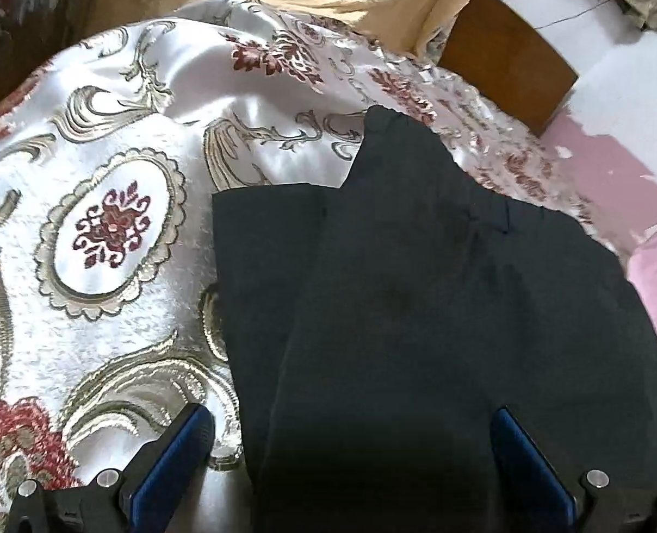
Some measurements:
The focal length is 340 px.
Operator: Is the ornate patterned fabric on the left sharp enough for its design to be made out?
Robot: Yes, its scrolls, flowers and oval medallion are clear enough to make out.
Operator: camera to the spot at pixel [582, 129] distance pls
Tell me briefly.
Robot: Estimated at 117.5 centimetres.
Operator: distance camera the spot at pixel [594, 75]
Tell me briefly.
Robot: Roughly 110.1 centimetres from the viewpoint.
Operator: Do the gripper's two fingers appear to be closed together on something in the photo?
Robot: No, the fingers are wide apart and don't appear to be clamped on anything.
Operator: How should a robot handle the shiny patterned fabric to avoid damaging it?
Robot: Grip it gently and avoid dragging or snagging its decorative surface.
Operator: Which of the spot at pixel [344, 83] and the spot at pixel [557, 105] is at the greater distance from the camera? Tell me briefly.
Robot: The spot at pixel [557, 105], by depth.
Operator: i need the depth for the spot seen at [504, 70]
Tell me briefly.
Robot: 117.1 centimetres from the camera.
